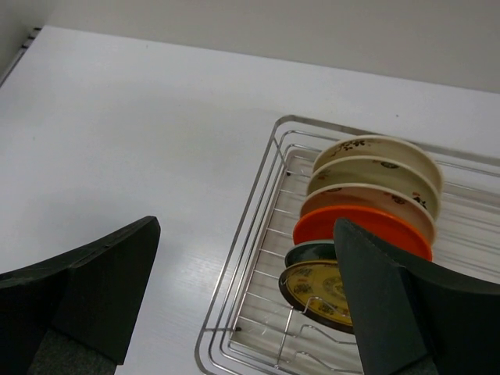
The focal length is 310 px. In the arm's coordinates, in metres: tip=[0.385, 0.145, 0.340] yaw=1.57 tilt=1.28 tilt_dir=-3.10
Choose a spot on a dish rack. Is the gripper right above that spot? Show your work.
Dish rack: at (252, 333)
Going straight down, the gripper lands at: (278, 279)
Offset right in the image ≈ -0.043 m
Offset up in the image ≈ -0.062 m
Image right, in the arm's axes = (cos(yaw), sin(yaw)) = (cos(1.57), sin(1.57)) = (0.001, 1.000)
Image up, in the arm's axes = (-sin(yaw), cos(yaw)) = (-1.000, 0.001)
Move = offset right * image right + offset up * image up = -0.043 * (0.001, 1.000) + (-0.062) * (-1.000, 0.001) = (0.062, -0.043) m
Target = tip + move = (0.385, 0.145) + (0.062, -0.043) = (0.447, 0.102) m
Distance to move = sqrt(0.062^2 + (-0.043)^2) = 0.075 m
Lined up (within 0.02 m)? 0.075 >= 0.02, so no
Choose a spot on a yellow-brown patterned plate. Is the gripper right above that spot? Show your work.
Yellow-brown patterned plate: at (311, 287)
Going straight down, the gripper lands at: (278, 279)
Offset right in the image ≈ 0.037 m
Offset up in the image ≈ -0.009 m
Image right, in the arm's axes = (cos(yaw), sin(yaw)) = (cos(1.57), sin(1.57)) = (0.001, 1.000)
Image up, in the arm's axes = (-sin(yaw), cos(yaw)) = (-1.000, 0.001)
Move = offset right * image right + offset up * image up = 0.037 * (0.001, 1.000) + (-0.009) * (-1.000, 0.001) = (0.009, 0.037) m
Target = tip + move = (0.385, 0.145) + (0.009, 0.037) = (0.394, 0.182) m
Distance to move = sqrt(0.009^2 + 0.037^2) = 0.038 m
Lined up (within 0.02 m)? 0.038 >= 0.02, so no
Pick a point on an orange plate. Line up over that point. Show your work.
Orange plate: at (315, 226)
Going straight down, the gripper lands at: (278, 279)
Offset right in the image ≈ 0.044 m
Offset up in the image ≈ 0.053 m
Image right, in the arm's axes = (cos(yaw), sin(yaw)) = (cos(1.57), sin(1.57)) = (0.001, 1.000)
Image up, in the arm's axes = (-sin(yaw), cos(yaw)) = (-1.000, 0.001)
Move = offset right * image right + offset up * image up = 0.044 * (0.001, 1.000) + 0.053 * (-1.000, 0.001) = (-0.053, 0.044) m
Target = tip + move = (0.385, 0.145) + (-0.053, 0.044) = (0.332, 0.189) m
Distance to move = sqrt((-0.053)^2 + 0.044^2) = 0.069 m
Already lined up (within 0.02 m)? 0.069 >= 0.02, so no
